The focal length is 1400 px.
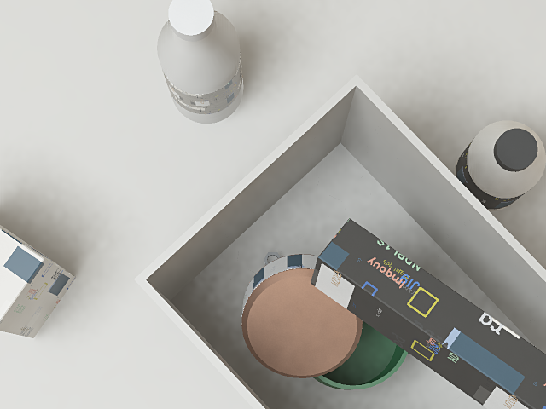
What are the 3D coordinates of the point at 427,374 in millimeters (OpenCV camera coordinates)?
(124, 136, 1120)

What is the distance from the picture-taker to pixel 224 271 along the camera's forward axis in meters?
1.131

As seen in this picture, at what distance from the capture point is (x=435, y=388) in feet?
3.671

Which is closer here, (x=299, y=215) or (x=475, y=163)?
(x=475, y=163)

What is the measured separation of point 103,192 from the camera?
1.142 meters

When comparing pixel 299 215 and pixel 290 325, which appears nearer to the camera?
pixel 290 325

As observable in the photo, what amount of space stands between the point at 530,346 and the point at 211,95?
305 mm

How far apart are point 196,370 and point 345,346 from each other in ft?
0.589

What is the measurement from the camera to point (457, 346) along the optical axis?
0.907 meters

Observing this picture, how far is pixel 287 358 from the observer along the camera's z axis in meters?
0.992

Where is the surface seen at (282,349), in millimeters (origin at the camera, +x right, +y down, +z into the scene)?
(7, 103, 989)

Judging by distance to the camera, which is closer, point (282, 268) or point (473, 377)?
point (473, 377)

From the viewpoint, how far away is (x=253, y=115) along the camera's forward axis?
3.776ft

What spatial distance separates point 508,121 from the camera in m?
1.054

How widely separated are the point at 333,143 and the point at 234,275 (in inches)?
5.27

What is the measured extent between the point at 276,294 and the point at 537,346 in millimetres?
256

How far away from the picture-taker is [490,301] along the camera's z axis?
112.8 cm
